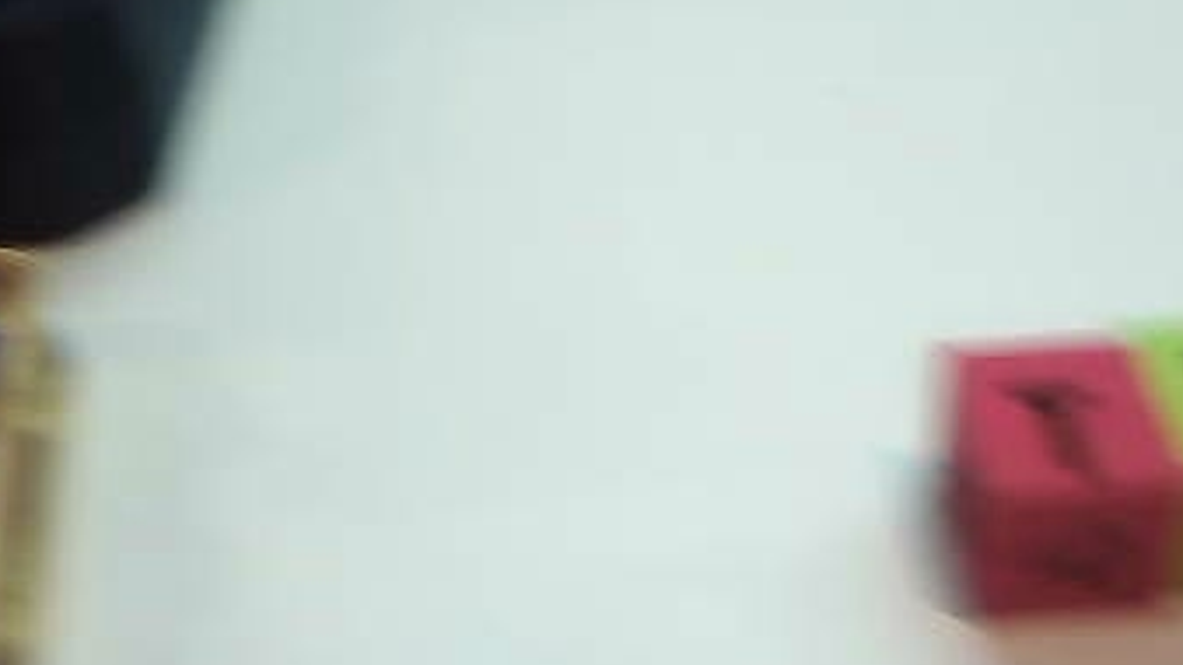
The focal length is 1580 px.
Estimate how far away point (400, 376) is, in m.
0.496
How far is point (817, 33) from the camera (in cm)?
63.1
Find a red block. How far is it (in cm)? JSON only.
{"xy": [1076, 495], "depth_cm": 38.4}
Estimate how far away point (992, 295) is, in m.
0.508
